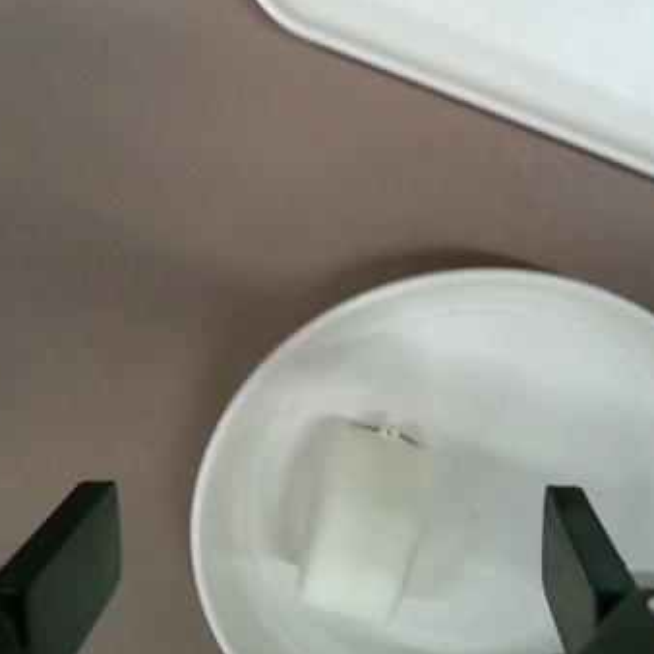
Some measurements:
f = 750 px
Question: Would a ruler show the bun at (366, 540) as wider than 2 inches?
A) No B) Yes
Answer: A

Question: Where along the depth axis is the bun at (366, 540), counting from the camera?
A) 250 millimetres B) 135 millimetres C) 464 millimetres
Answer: A

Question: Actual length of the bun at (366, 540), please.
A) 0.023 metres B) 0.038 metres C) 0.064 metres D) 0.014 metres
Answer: C

